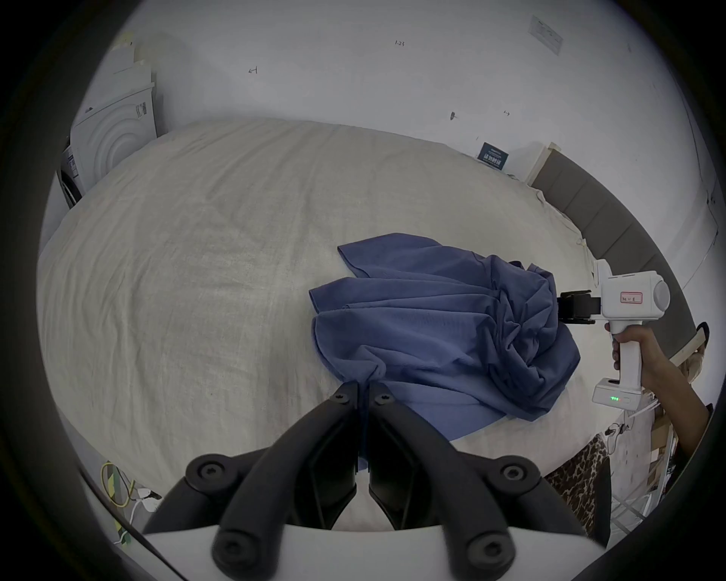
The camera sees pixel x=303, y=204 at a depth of 313 millimetres.
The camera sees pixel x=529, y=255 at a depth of 396 millimetres.
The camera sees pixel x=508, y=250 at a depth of 377 millimetres.
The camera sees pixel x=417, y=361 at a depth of 181 millimetres.
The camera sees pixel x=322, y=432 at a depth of 66 millimetres.
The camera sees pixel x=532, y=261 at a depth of 384 millimetres.
